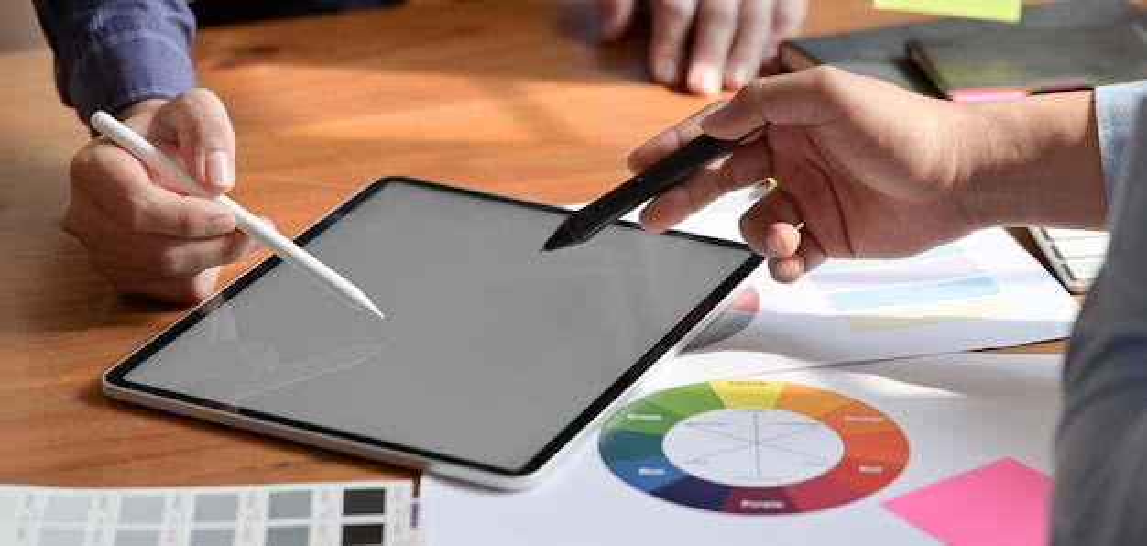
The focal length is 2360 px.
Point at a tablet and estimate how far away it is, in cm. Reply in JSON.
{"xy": [444, 332], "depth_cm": 108.5}
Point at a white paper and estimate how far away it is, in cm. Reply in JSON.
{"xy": [893, 301], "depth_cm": 113.5}
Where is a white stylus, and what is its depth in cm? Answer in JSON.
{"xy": [239, 211], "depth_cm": 111.1}
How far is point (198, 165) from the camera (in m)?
1.120
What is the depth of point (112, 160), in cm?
114.4
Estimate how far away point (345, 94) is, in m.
1.399
